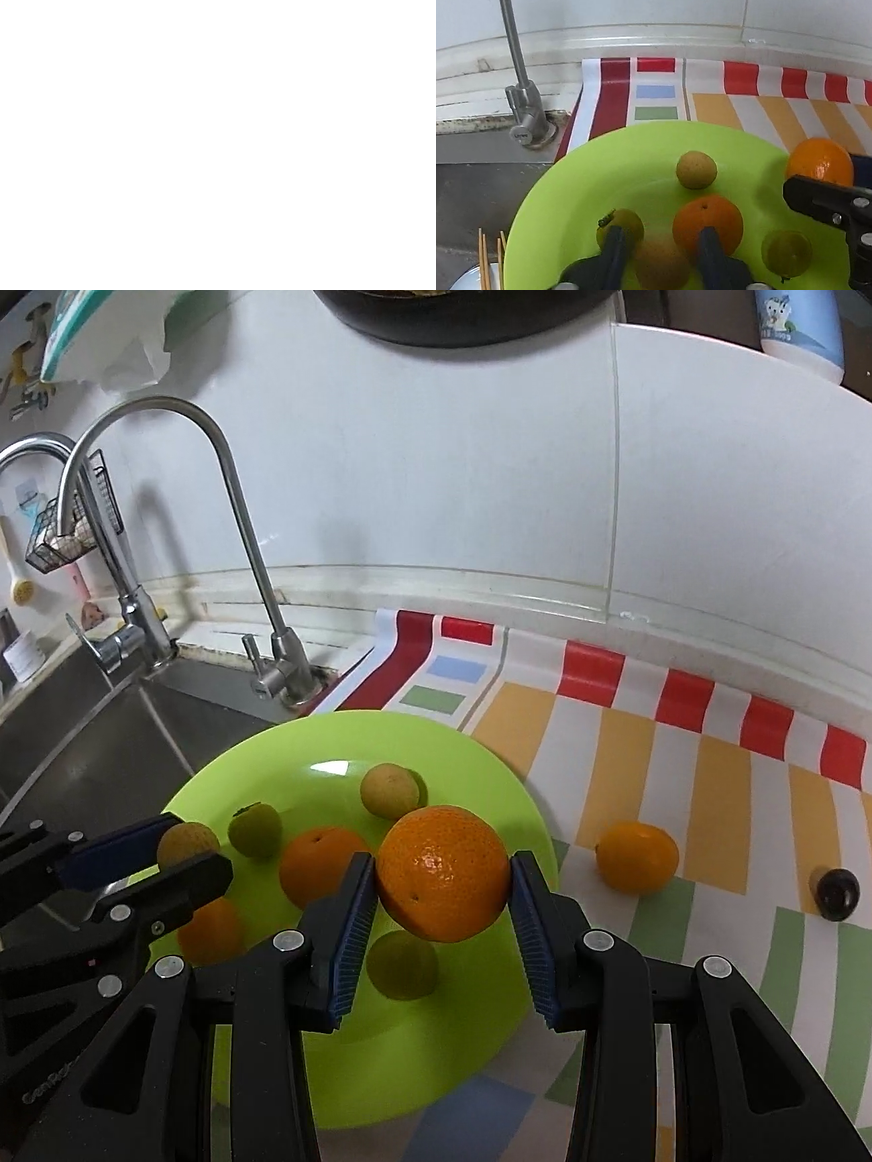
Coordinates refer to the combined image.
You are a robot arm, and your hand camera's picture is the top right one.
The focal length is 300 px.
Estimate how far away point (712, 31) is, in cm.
31.0
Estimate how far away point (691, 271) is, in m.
0.167
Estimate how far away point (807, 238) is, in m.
0.165
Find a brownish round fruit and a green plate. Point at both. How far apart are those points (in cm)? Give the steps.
Brownish round fruit: pixel (662, 265), depth ≈ 15.7 cm
Green plate: pixel (549, 217), depth ≈ 18.2 cm
Difference in the image plane ≈ 7.6 cm
Depth difference = 18.2 - 15.7 = 2.5 cm
Straight-line distance = √(difference in the image plane² + depth difference²) = √(7.6² + 2.5²) = 8.0 cm
